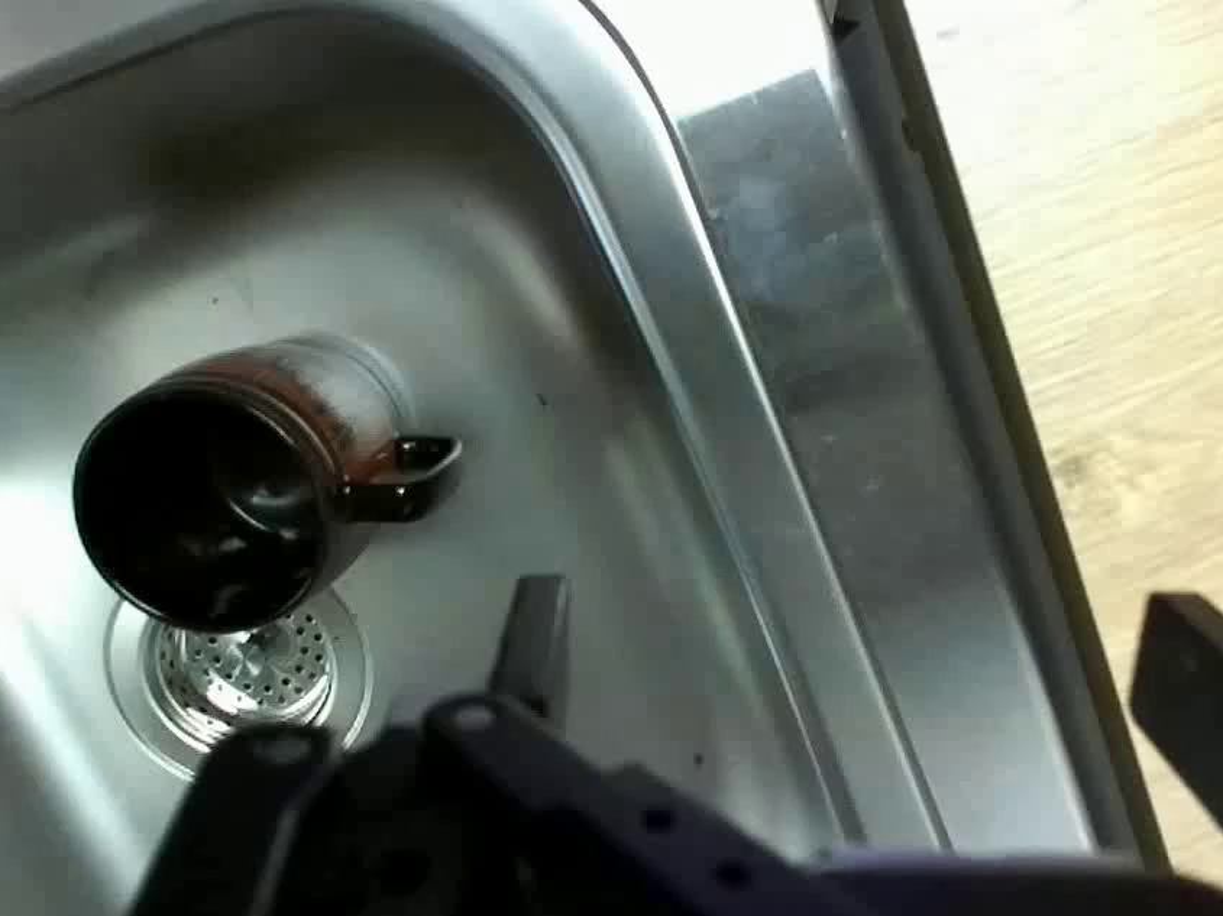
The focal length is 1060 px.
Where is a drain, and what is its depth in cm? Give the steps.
Pixel: (201, 685)
Edges: (112, 691), (370, 676)
Size in the image = sqrt((370 - 112)^2 + (691 - 676)^2) = 258 px
Physical size: about 11.7 cm
Depth = focal length * physical size / size in the image = 1060 * 11.7 / 258 = 48.1 cm
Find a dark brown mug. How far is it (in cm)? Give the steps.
Pixel: (248, 468)
Edges: (106, 579), (387, 377)
Size in the image = sqrt((387 - 106)^2 + (579 - 377)^2) = 346 px
Physical size: about 14.0 cm
Depth = focal length * physical size / size in the image = 1060 * 14.0 / 346 = 42.9 cm
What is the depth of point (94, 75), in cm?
31.3
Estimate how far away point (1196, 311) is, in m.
0.386
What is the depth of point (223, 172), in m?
0.429
